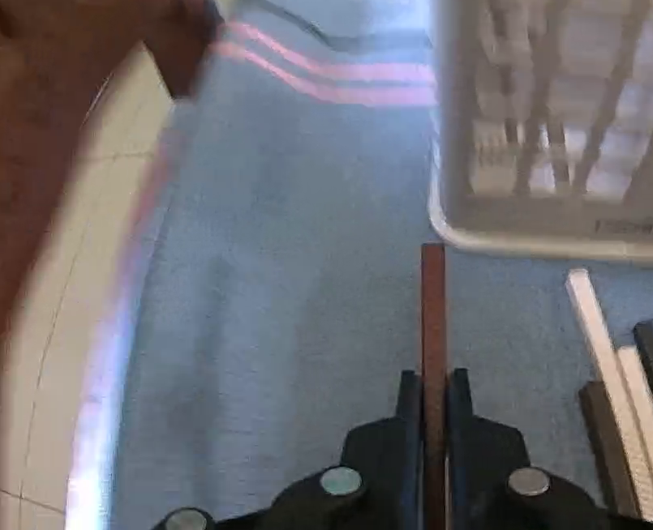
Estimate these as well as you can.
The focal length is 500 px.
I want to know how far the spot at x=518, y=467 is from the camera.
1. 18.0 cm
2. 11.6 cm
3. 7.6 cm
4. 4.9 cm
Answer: 3
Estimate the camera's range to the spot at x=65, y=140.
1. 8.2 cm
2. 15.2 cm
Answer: 2
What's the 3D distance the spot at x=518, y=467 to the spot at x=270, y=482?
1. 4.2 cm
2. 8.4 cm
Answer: 2
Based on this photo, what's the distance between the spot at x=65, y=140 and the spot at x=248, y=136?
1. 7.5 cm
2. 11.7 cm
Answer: 1
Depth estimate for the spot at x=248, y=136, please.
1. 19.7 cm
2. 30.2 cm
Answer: 1
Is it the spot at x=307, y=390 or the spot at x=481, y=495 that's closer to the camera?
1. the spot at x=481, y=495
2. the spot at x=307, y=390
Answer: 1
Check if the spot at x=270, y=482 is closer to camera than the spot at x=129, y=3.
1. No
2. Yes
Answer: 2
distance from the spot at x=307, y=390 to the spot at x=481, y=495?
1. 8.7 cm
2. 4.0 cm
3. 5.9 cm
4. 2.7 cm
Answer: 1
